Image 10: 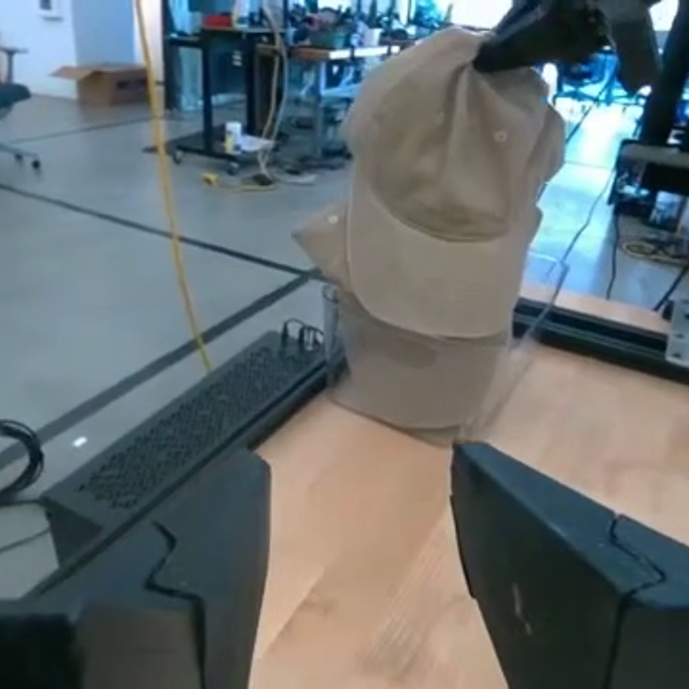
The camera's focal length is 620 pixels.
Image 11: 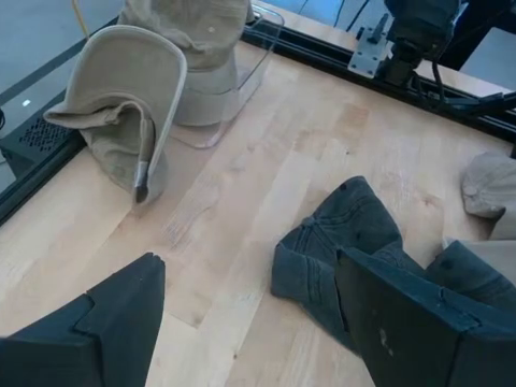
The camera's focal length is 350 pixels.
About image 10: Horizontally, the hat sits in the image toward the right.
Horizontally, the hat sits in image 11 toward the left.
